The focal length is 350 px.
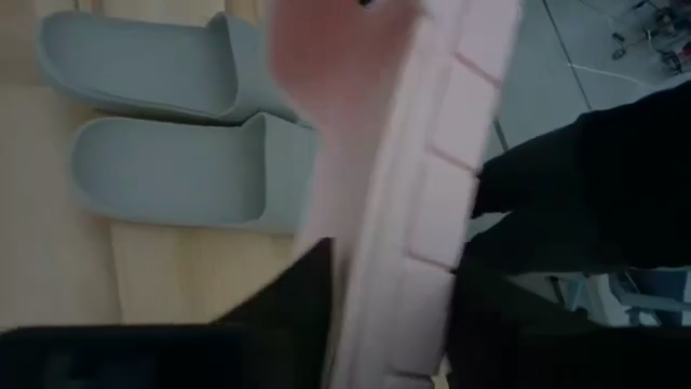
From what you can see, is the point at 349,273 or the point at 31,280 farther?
the point at 31,280

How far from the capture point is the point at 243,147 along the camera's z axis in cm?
31.8

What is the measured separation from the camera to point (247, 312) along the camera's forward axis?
0.06 metres

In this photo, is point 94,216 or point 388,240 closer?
point 388,240

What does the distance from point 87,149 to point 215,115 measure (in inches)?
3.92

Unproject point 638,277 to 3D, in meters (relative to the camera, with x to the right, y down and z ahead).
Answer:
(1.304, 0.356, 1.547)

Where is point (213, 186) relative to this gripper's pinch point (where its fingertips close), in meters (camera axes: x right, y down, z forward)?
(-0.124, -0.029, 0.185)

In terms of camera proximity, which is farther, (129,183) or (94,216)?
(94,216)

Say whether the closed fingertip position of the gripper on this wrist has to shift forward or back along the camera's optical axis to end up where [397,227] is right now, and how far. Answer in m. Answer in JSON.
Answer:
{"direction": "back", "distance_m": 0.030}

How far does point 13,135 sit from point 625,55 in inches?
196.05

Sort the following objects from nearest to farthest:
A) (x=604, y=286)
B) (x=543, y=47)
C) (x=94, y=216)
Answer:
(x=94, y=216) < (x=604, y=286) < (x=543, y=47)

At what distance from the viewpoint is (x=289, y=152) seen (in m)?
0.30

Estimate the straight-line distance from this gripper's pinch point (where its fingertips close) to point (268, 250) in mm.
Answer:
241

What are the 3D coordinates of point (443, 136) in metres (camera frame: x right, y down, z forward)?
(0.023, -0.015, 0.084)

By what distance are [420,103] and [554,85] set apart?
3520 mm

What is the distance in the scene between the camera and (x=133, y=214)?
0.846ft

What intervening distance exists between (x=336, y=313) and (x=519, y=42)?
344.4 cm

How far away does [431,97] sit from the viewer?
8.3 centimetres

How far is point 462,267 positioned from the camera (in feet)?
0.27

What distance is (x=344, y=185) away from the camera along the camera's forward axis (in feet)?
0.33

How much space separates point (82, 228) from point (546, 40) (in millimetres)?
3819

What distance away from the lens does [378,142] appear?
0.08 m

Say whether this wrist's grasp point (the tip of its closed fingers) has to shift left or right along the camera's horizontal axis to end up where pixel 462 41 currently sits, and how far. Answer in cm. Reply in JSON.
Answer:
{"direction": "right", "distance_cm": 1.8}

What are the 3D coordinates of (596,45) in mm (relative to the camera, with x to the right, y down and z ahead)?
(2548, -1553, 3536)

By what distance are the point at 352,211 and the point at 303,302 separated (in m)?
0.03

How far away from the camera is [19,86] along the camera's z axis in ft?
0.99

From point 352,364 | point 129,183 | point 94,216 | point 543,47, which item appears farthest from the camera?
point 543,47
